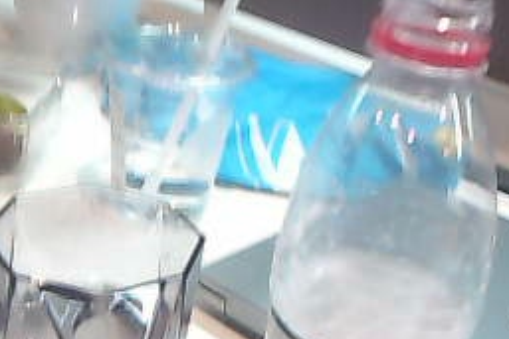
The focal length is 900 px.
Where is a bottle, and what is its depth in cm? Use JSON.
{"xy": [385, 246], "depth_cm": 23.5}
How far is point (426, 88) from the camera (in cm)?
23.1
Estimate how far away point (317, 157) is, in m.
0.25
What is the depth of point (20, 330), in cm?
30.5
